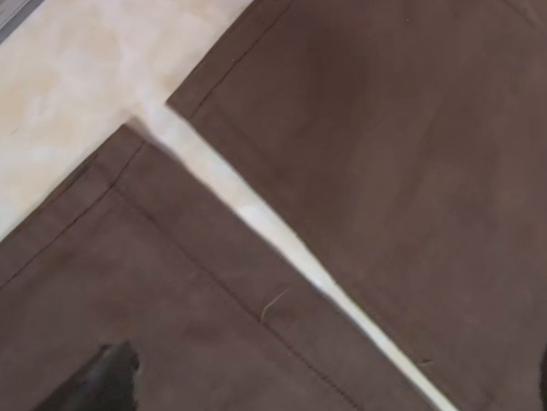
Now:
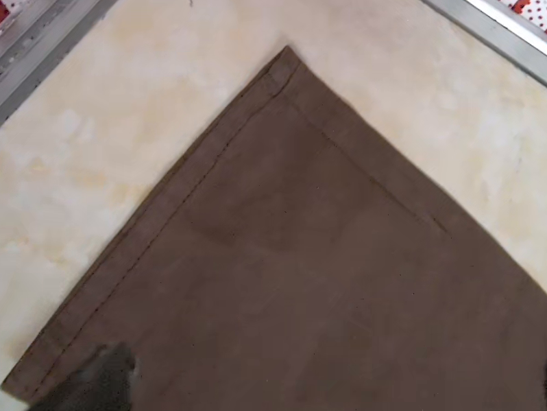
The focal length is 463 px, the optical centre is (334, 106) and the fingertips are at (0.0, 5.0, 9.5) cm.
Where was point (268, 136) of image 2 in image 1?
out of view
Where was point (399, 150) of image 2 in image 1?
out of view
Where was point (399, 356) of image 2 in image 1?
[510, 133]
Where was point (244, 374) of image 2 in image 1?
[373, 126]
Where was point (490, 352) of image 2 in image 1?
out of view
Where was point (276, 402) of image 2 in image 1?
[402, 153]
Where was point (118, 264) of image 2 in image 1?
[256, 25]
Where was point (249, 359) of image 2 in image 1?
[377, 116]
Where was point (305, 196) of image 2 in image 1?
out of view
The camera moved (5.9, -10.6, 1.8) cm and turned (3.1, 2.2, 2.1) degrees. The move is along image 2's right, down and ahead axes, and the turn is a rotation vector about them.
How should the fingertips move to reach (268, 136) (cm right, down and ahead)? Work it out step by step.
Match in image 1: out of view, so can't triangulate
Estimated depth ≈ 28.6 cm
Right of the camera ≈ -4.1 cm
Down from the camera ≈ 1.7 cm
From the fingertips = (right, down, depth) - fingertips = (-4.1, 1.7, 28.6) - (0.0, 5.0, 9.5) = (-4.1, -3.3, 19.1) cm
Between the fingers? no
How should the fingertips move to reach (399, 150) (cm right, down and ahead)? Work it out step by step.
Match in image 1: out of view, so can't triangulate
Estimated depth ≈ 30.5 cm
Right of the camera ≈ 4.3 cm
Down from the camera ≈ 2.7 cm
From the fingertips = (right, down, depth) - fingertips = (4.3, 2.7, 30.5) - (0.0, 5.0, 9.5) = (4.3, -2.3, 21.0) cm
Between the fingers? no
